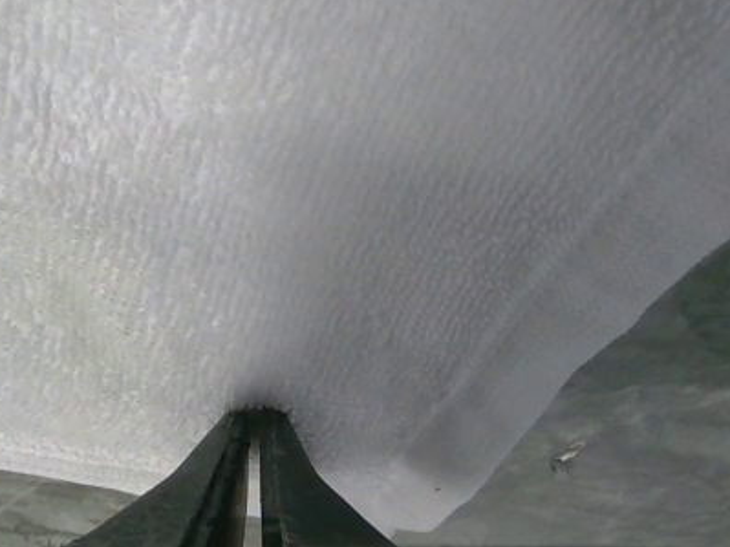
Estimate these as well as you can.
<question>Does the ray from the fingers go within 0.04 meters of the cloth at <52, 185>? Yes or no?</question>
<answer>no</answer>
